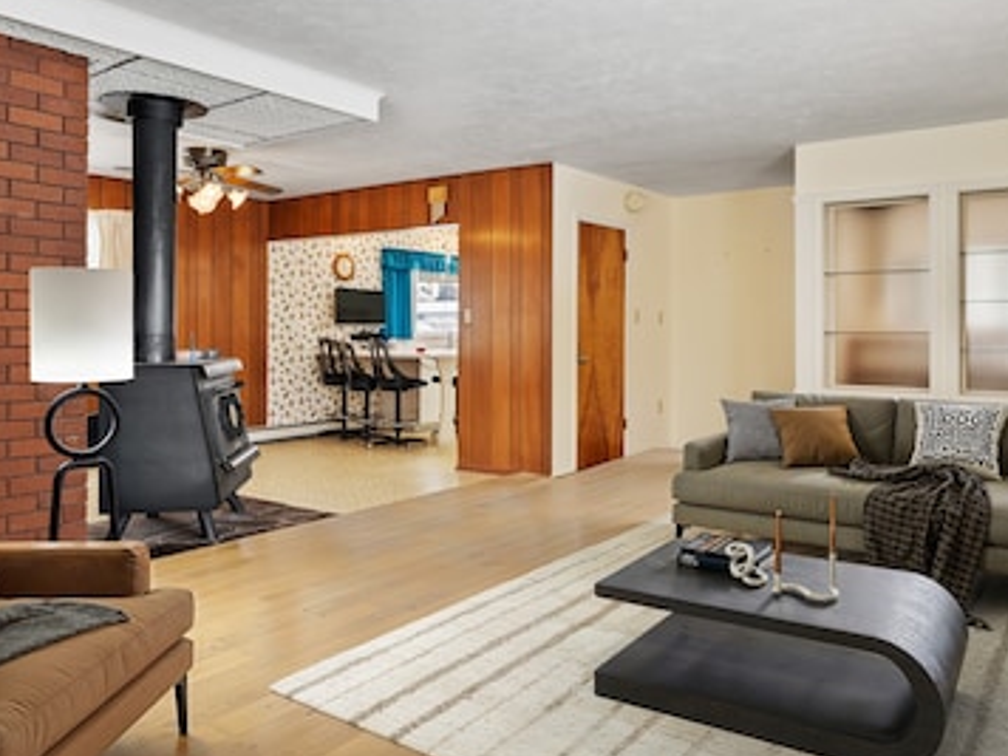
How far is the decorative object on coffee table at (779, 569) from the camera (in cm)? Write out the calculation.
Edges: (832, 498), (837, 603)
Physical size ≈ 32.3 cm
Size in pixels = √((837 − 832)² + (603 − 498)²) = 105 px
Focal length ≈ 860 px
Depth = focal length × physical size / size in pixels = 860 × 32.3 / 105 = 264.6 cm
